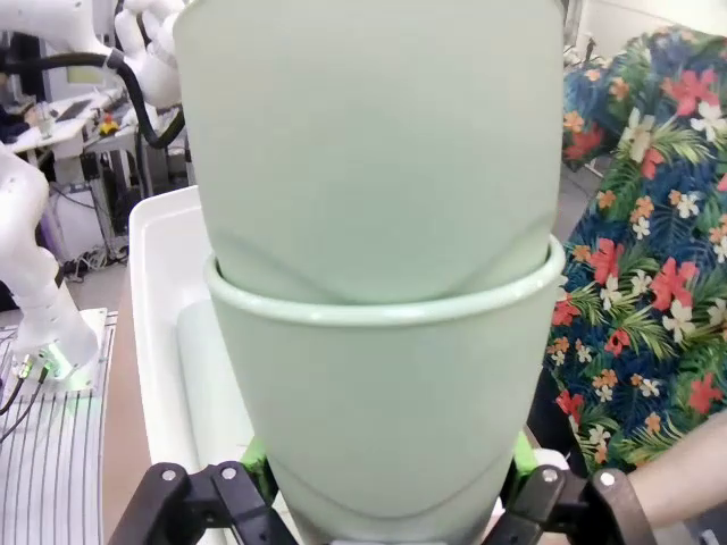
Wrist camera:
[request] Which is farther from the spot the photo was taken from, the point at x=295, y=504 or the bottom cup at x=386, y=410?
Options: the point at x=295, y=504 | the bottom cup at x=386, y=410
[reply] the point at x=295, y=504
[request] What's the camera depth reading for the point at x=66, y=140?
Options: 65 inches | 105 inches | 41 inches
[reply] 65 inches
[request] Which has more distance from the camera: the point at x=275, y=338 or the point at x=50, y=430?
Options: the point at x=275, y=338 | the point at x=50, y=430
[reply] the point at x=50, y=430
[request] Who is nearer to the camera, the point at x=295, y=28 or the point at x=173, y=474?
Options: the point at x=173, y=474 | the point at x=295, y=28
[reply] the point at x=295, y=28
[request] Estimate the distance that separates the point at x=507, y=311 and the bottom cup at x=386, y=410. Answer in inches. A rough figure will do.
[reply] 1 inch
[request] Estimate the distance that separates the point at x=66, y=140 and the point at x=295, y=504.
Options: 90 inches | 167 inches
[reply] 90 inches
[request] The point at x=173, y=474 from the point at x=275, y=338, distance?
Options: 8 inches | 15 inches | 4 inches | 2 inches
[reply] 2 inches
